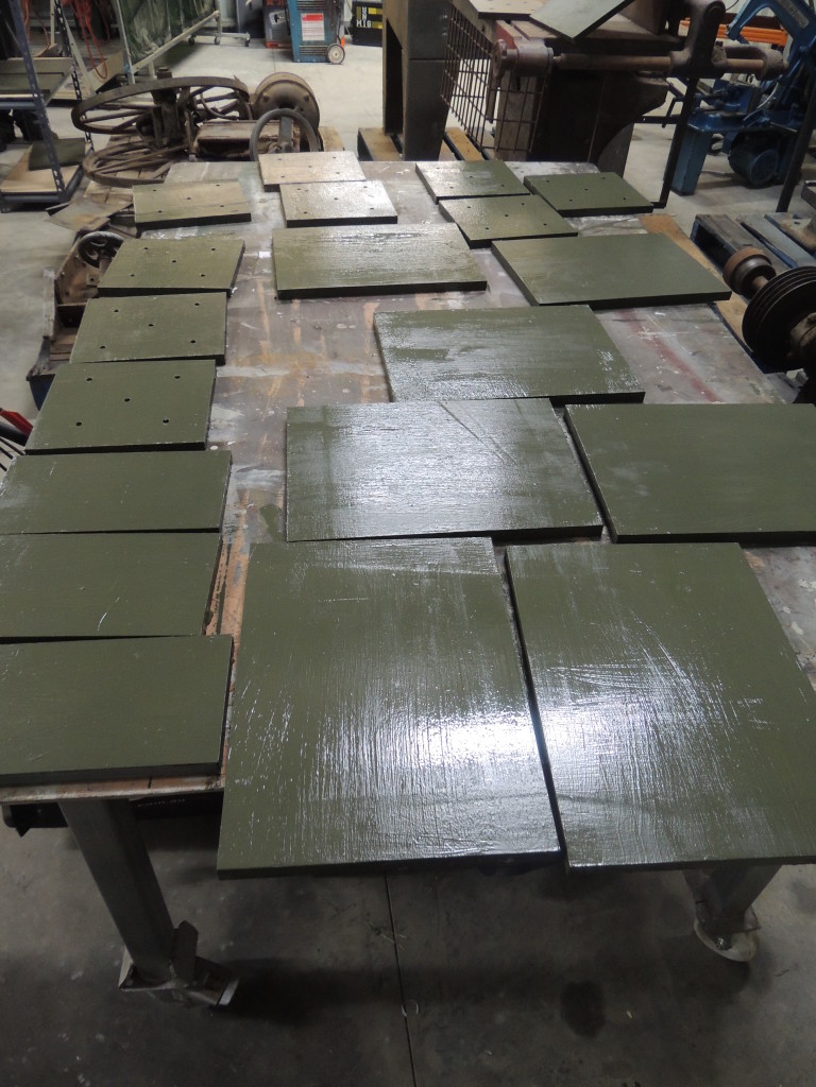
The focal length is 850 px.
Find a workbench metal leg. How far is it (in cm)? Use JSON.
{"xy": [141, 907], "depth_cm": 133.6}
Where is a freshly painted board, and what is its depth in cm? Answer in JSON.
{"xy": [377, 712], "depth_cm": 113.7}
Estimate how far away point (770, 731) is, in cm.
113.2
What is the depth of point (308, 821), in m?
1.056
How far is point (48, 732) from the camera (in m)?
1.094
